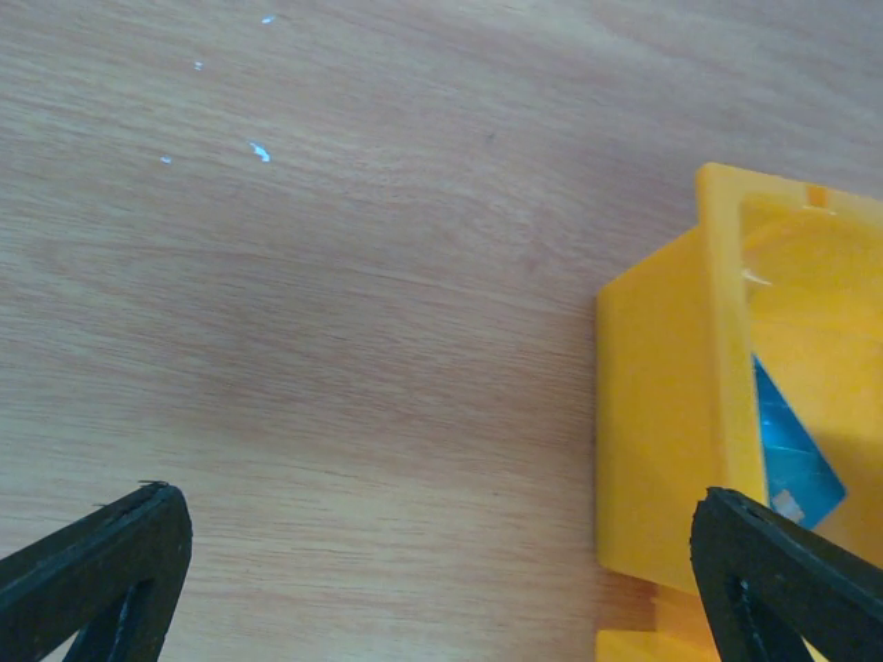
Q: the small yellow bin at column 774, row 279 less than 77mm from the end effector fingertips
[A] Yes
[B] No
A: [B]
